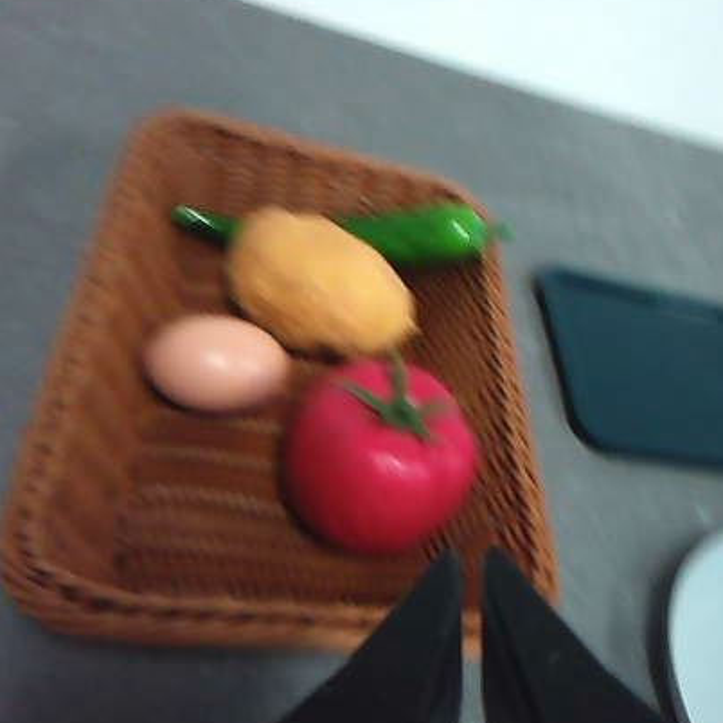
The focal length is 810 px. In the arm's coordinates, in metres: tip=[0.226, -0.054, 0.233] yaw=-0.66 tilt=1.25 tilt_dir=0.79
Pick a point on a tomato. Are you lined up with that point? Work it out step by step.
Tomato: pixel (378, 464)
Spot straight below the gripper: below the picture
Gap right in the picture ≈ 0.008 m
Gap up in the picture ≈ 0.138 m
Picture right, in the arm's axes = (cos(yaw), sin(yaw)) = (cos(-0.66), sin(-0.66)) = (0.790, -0.613)
Picture up, in the arm's axes = (-sin(yaw), cos(yaw)) = (0.613, 0.790)
Move = gap right × picture right + gap up × picture up = 0.008 × (0.790, -0.613) + 0.138 × (0.613, 0.790) = (0.091, 0.104) m
New position = tip + move = (0.226, -0.054) + (0.091, 0.104) = (0.317, 0.050) m
Length of the move = √(0.091² + 0.104²) = 0.138 m
Lined up (within 0.02 m)? 0.138 ≥ 0.02, so no
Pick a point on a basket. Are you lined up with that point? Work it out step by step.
Basket: pixel (72, 536)
Spot straight below the gripper: below the picture
Gap right in the picture ≈ -0.088 m
Gap up in the picture ≈ 0.107 m
Picture right, in the arm's axes = (cos(yaw), sin(yaw)) = (cos(-0.66), sin(-0.66)) = (0.790, -0.613)
Picture up, in the arm's axes = (-sin(yaw), cos(yaw)) = (0.613, 0.790)
Move = gap right × picture right + gap up × picture up = -0.088 × (0.790, -0.613) + 0.107 × (0.613, 0.790) = (-0.004, 0.138) m
New position = tip + move = (0.226, -0.054) + (-0.004, 0.138) = (0.222, 0.084) m
Length of the move = √((-0.004)² + 0.138²) = 0.138 m
Lined up (within 0.02 m)? 0.138 ≥ 0.02, so no
